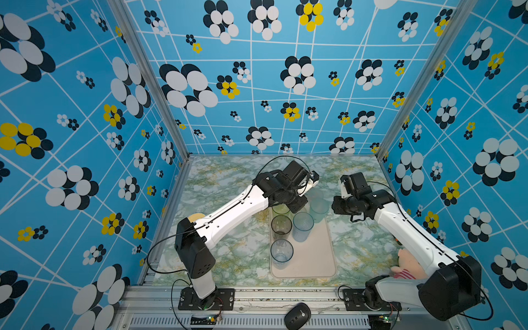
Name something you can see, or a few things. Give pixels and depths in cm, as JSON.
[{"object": "clear colourless cup", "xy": [314, 193], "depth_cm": 97.7}, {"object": "grey-blue clear cup", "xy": [281, 253], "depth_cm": 84.2}, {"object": "aluminium front frame rail", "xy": [265, 307], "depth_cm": 73.9}]
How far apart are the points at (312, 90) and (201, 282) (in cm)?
89.2
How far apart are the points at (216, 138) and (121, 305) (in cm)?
85.0
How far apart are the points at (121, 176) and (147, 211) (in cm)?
22.6
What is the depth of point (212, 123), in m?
1.09
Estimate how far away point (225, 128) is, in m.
1.13
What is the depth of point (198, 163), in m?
1.20
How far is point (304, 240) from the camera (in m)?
0.89
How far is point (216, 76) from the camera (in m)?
0.91
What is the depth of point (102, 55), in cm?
66.5
